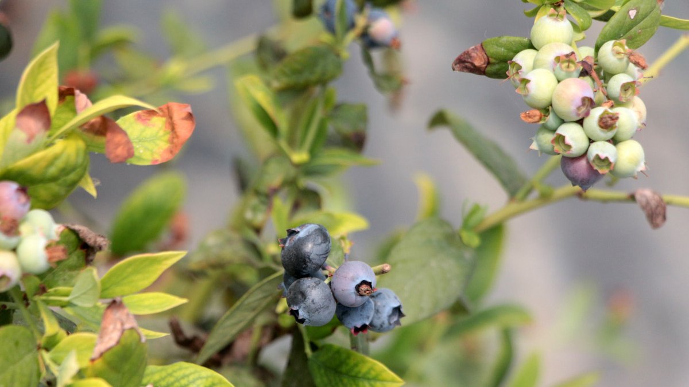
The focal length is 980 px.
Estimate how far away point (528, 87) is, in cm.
25.9
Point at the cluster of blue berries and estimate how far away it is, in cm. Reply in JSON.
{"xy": [581, 101], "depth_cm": 25.5}
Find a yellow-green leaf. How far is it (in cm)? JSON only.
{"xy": [183, 376], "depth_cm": 26.0}
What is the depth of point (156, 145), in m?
0.256
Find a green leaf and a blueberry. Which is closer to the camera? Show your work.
Green leaf: at (427, 269), depth: about 32.7 cm
Blueberry: at (304, 249), depth: about 25.7 cm
Compare the depths: 25.7 < 32.7
Answer: blueberry
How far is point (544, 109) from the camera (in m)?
0.269
